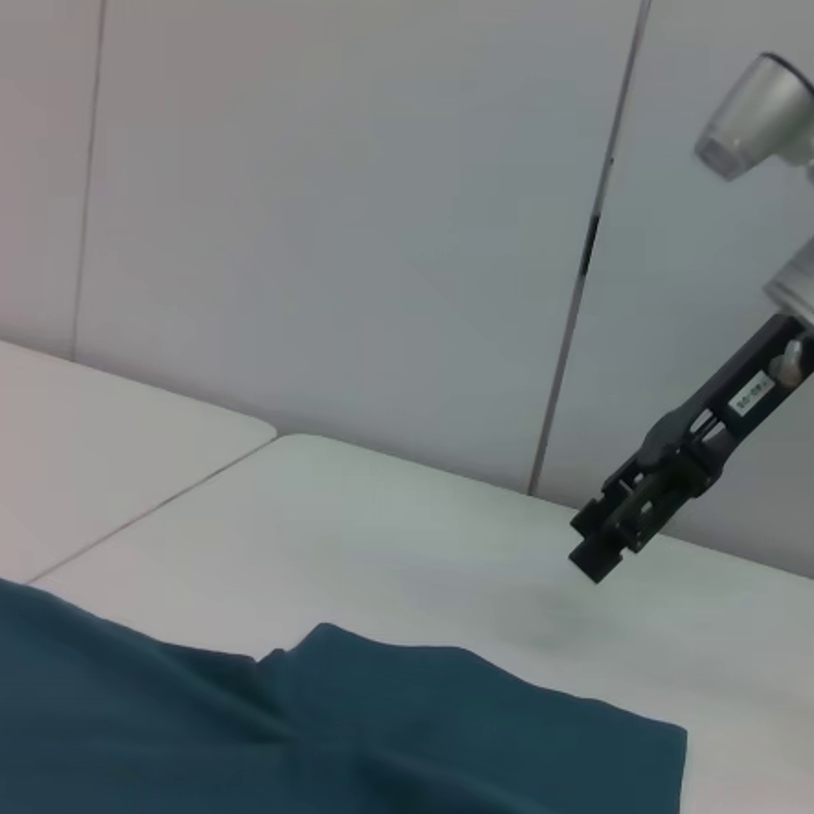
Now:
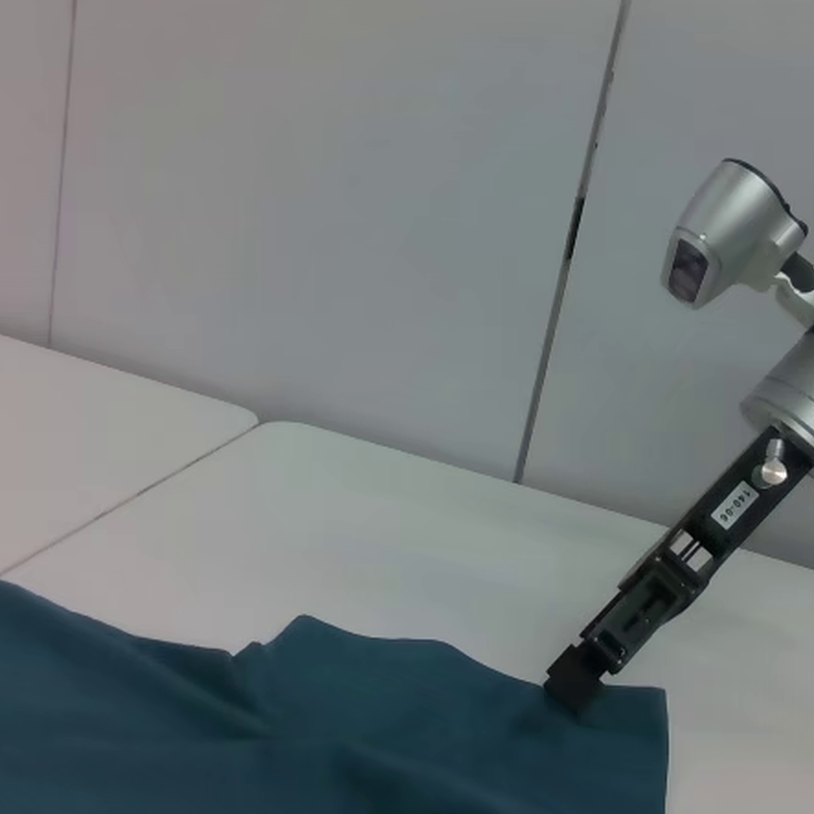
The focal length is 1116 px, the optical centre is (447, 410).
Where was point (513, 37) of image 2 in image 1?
[529, 57]
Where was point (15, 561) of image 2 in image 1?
[44, 569]
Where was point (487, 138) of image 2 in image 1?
[503, 155]
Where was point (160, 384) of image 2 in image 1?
[181, 396]
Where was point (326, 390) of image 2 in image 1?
[343, 402]
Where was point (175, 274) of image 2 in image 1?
[196, 288]
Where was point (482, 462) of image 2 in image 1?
[496, 473]
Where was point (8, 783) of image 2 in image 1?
[41, 784]
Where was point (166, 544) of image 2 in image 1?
[189, 553]
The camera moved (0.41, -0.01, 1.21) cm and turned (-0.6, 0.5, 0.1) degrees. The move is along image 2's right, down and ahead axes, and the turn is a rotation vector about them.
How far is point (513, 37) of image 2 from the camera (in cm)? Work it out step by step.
Match in image 1: (529, 57)
Lens distortion: small
Corrected for the turn = (529, 57) rotated by (0.6, -0.5, -0.1) degrees = (519, 44)
Parallax in y = 44 - 37 = 7 px, too small to triangulate
Depth: about 73.1 cm
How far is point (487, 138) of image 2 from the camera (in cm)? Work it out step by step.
Match in image 1: (503, 155)
Lens distortion: small
Corrected for the turn = (503, 155) rotated by (0.6, -0.5, -0.1) degrees = (493, 143)
Parallax in x = 493 - 487 = 6 px, too small to triangulate
Depth: about 75.4 cm
